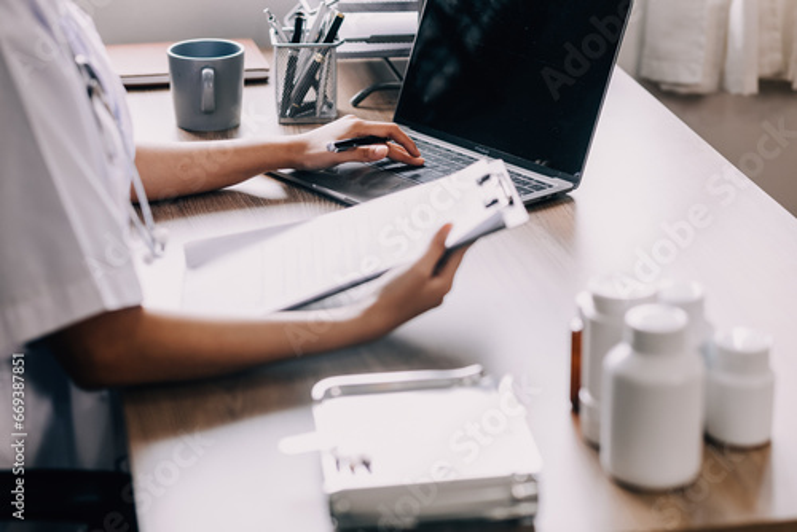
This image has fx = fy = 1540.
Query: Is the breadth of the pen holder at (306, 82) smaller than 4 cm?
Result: No
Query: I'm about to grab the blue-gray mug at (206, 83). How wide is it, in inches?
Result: 3.0 in
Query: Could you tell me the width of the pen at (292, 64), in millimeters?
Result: 9 mm
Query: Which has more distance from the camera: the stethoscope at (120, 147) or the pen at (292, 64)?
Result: The pen
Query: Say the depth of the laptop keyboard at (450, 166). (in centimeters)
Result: 152.0 cm
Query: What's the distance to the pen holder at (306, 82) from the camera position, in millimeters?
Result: 1636 mm
